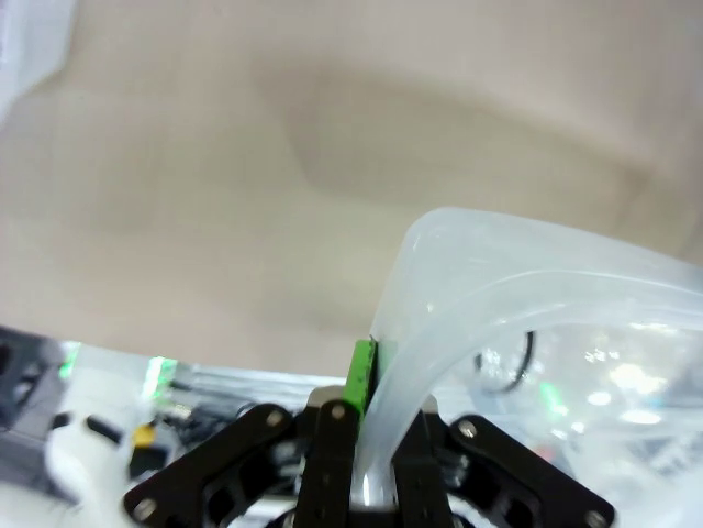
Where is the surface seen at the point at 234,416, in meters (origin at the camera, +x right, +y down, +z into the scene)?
(-0.206, 0.257, 0.649)

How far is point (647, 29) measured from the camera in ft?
0.715

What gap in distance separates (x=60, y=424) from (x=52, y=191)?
0.978ft

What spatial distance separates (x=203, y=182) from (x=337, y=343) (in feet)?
0.666

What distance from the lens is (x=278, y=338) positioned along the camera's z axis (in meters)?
0.379

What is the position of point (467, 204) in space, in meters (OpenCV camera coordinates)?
(0.093, -0.053, 0.309)

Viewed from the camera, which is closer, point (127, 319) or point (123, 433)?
point (127, 319)

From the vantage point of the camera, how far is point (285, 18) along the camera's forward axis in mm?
216

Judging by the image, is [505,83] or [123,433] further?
[123,433]

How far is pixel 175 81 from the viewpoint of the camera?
0.758ft

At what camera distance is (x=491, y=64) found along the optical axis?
24.3 cm

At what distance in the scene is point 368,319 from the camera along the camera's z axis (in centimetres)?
37.3

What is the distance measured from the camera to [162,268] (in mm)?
319

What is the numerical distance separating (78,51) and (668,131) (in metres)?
0.500

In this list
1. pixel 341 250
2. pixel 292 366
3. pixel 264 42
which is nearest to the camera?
pixel 264 42

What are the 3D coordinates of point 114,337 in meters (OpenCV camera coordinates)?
(-0.248, 0.070, 0.362)

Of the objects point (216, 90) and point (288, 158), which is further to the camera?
point (288, 158)

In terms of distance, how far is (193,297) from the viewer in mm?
340

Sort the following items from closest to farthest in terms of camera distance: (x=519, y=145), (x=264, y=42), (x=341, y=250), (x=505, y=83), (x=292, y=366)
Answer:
(x=264, y=42) < (x=505, y=83) < (x=519, y=145) < (x=341, y=250) < (x=292, y=366)

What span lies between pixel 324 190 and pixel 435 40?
0.444ft

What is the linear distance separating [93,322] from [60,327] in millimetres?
51

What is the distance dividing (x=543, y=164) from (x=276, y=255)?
23.2cm

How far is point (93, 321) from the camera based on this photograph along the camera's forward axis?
348mm
